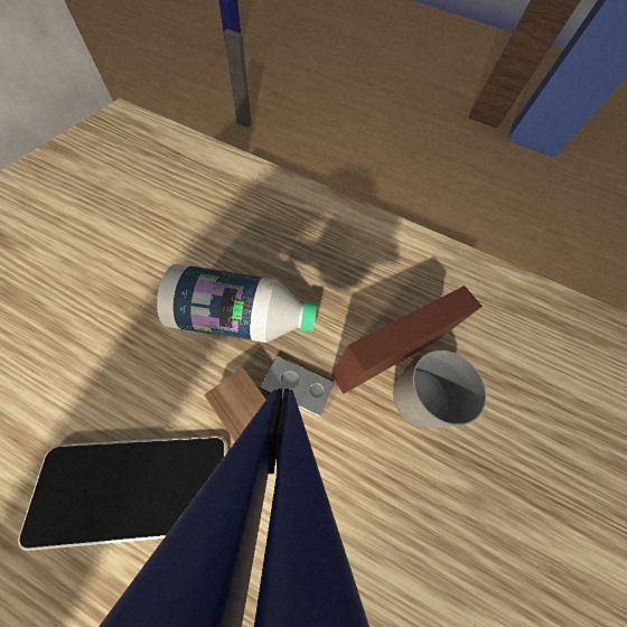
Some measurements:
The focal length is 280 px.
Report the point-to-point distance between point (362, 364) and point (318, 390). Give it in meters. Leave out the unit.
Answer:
0.087
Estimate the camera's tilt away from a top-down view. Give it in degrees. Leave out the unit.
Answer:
27
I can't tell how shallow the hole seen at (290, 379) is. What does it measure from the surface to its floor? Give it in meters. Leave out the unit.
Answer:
0.009
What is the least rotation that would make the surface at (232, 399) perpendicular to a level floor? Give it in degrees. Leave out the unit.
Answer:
90
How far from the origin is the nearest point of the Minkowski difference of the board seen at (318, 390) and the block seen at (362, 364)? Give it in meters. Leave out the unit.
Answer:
0.004
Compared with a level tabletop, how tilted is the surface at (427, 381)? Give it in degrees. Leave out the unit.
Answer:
1
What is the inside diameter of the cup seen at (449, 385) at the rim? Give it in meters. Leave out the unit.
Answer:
0.063
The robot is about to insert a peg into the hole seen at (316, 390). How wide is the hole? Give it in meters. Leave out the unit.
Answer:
0.014
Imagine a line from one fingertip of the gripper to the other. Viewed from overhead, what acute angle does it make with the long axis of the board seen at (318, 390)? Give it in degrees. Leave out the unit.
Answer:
24
